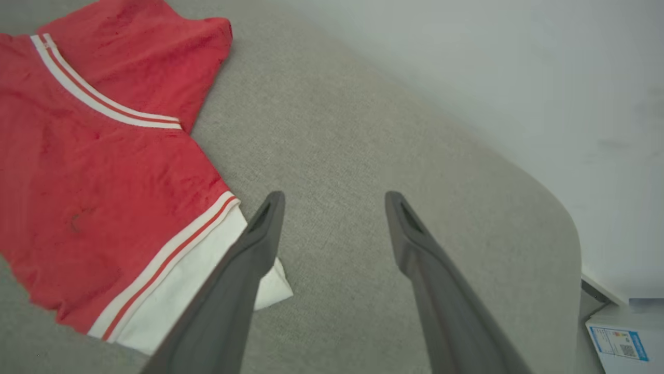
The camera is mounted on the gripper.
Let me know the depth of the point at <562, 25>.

33.6 centimetres or so.

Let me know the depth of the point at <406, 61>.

49.3 centimetres or so.

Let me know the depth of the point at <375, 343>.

21.3 centimetres or so.

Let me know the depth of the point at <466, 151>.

34.0 centimetres or so.

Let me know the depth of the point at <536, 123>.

45.1 centimetres or so.

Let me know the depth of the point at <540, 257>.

30.2 centimetres or so.

